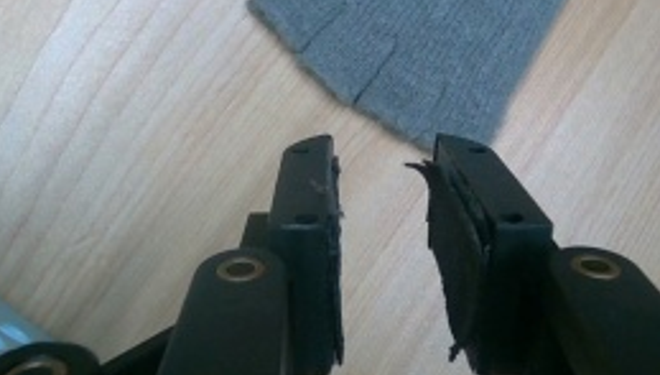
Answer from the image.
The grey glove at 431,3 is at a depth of 192 mm.
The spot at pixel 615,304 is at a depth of 67 mm.
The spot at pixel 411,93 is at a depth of 187 mm.
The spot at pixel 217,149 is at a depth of 179 mm.
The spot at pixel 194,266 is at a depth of 172 mm.
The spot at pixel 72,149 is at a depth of 173 mm.
